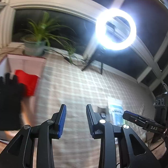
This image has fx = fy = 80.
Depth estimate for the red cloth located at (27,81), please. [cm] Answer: Maybe 23.3 cm.
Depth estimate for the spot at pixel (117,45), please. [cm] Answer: Maybe 42.7 cm.
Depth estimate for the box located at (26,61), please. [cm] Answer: Maybe 25.3 cm.
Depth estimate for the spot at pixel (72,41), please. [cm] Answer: Maybe 47.7 cm.
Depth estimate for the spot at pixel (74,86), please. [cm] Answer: Maybe 38.9 cm.
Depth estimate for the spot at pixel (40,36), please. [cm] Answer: Maybe 27.9 cm.
